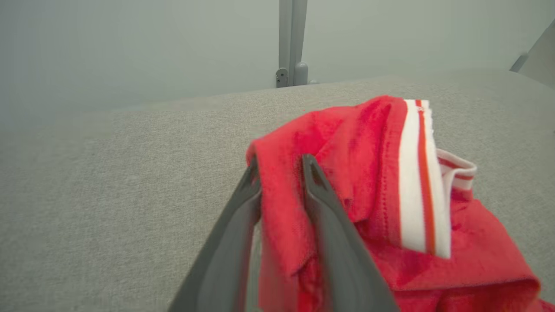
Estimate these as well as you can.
Out of the surface at <72, 209> and the surface at <66, 59>, the one further from the camera is the surface at <66, 59>.
The surface at <316, 77> sits 66.7 cm from the camera.
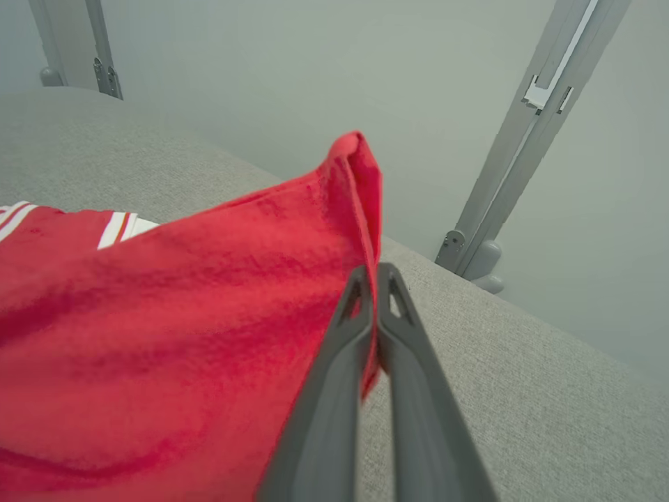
Out of the surface at <447, 232> and the surface at <525, 103>, the one further from the camera is the surface at <447, 232>.
The surface at <614, 416> sits 22.5 cm from the camera.
